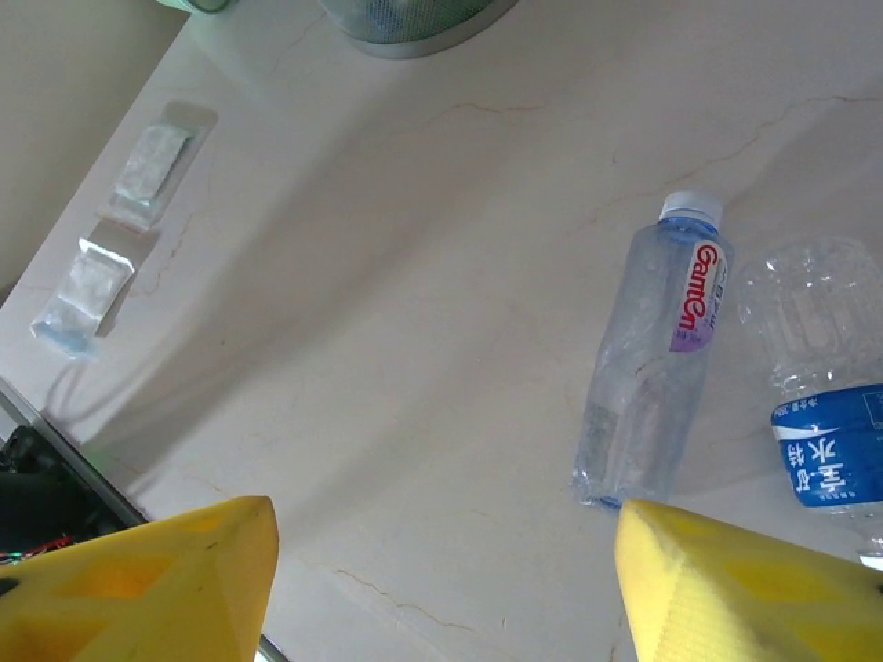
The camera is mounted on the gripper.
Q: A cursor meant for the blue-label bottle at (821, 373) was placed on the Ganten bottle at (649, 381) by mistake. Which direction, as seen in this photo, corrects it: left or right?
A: right
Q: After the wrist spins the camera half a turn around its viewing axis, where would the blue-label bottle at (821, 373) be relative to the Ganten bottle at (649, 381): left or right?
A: left
